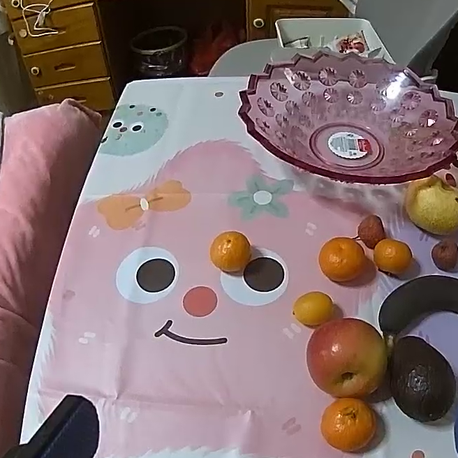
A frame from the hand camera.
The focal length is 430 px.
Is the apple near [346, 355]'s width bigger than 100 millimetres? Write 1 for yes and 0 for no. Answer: 0
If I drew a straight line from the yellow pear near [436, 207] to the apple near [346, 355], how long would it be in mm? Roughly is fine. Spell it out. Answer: one hundred ninety-nine millimetres
